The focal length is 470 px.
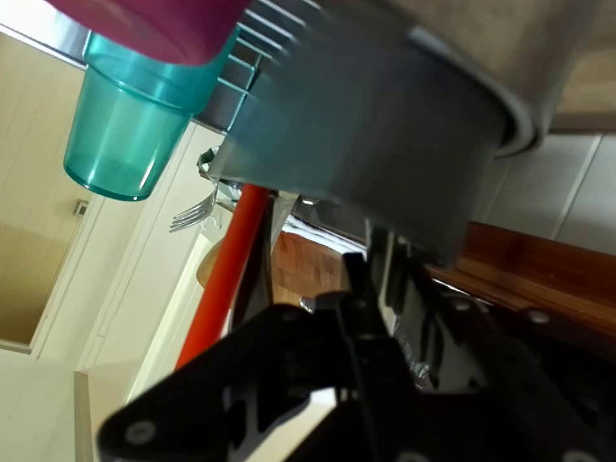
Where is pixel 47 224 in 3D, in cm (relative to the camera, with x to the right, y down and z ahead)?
(-157.5, -4.1, 280.3)

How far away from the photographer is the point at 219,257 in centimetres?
17.7

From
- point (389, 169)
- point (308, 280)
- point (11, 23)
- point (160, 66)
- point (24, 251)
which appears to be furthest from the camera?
point (24, 251)

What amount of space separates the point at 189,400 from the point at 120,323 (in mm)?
2165

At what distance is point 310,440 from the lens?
8.4cm

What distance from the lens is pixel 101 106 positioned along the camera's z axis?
1.008ft

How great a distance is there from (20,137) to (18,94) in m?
0.248

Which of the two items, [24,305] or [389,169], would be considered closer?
[389,169]

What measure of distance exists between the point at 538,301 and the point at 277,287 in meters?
0.396

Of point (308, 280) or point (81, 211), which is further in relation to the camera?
point (81, 211)

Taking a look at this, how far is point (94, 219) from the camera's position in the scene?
2.003m

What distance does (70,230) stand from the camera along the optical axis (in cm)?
285.9

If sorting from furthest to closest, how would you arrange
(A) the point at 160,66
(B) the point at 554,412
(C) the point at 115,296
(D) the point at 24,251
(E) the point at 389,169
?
(D) the point at 24,251 > (C) the point at 115,296 > (A) the point at 160,66 > (E) the point at 389,169 > (B) the point at 554,412

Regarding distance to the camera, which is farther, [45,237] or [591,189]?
[45,237]

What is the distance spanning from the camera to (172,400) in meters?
0.089

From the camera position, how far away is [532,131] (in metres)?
0.126

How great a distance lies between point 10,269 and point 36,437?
1.167m

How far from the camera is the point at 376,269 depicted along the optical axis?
0.528 feet

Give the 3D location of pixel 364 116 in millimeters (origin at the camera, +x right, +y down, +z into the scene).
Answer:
(14, -28, 117)

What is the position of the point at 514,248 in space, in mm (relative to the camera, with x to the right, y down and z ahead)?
(110, 9, 255)

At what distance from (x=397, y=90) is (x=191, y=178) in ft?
6.684

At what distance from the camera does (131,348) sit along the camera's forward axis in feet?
6.880

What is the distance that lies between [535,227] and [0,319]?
3.139 m
